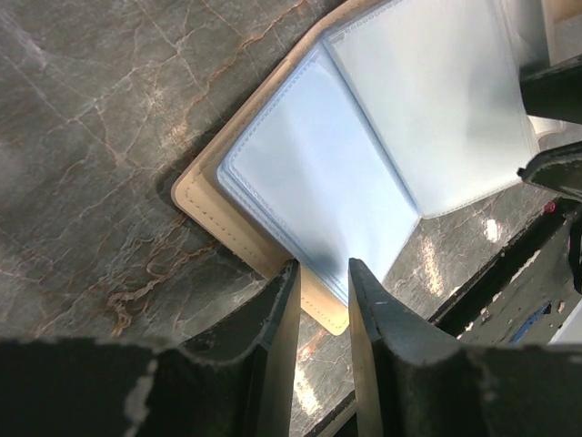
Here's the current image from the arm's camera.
What's the distance from my viewpoint to the spot at (211, 289)? Answer in a sentence.

The camera sees the spot at (211, 289) at a depth of 139 mm.

Given the spot at (302, 63) and the spot at (287, 341), return the one closer to the camera. Answer in a sentence.

Comparing the spot at (302, 63) with the spot at (287, 341), the nearer to the camera is the spot at (287, 341).

Let me know the depth of the spot at (253, 33). Tell me briefly.

The depth of the spot at (253, 33) is 124 mm.

the depth at the spot at (0, 308)? Answer in a sentence.

As far as I can tell, the spot at (0, 308) is 107 mm from the camera.

distance from the spot at (211, 289) to the spot at (287, 341)? Answer in a sentence.

As the crow flies, the spot at (211, 289) to the spot at (287, 341) is 49 mm.

Estimate the distance between the camera and the spot at (101, 315). Answer in a sentence.

The spot at (101, 315) appears at a camera distance of 121 mm.

